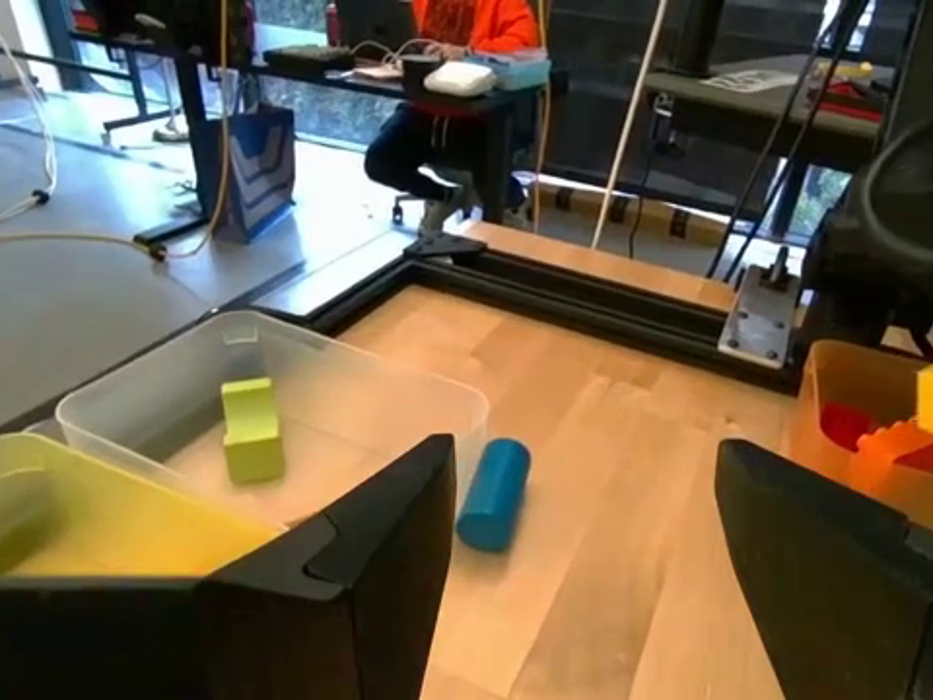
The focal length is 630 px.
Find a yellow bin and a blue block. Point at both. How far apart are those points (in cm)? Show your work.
Yellow bin: at (22, 508), depth ≈ 29.3 cm
Blue block: at (488, 518), depth ≈ 32.1 cm
Difference in the image plane ≈ 21.9 cm
Depth difference = 32.1 - 29.3 = 2.8 cm
Total distance = √(difference in the image plane² + depth difference²) = √(21.9² + 2.8²) = 22.1 cm
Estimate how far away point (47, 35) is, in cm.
384.8
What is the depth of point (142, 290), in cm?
225.4
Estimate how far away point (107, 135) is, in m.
3.560
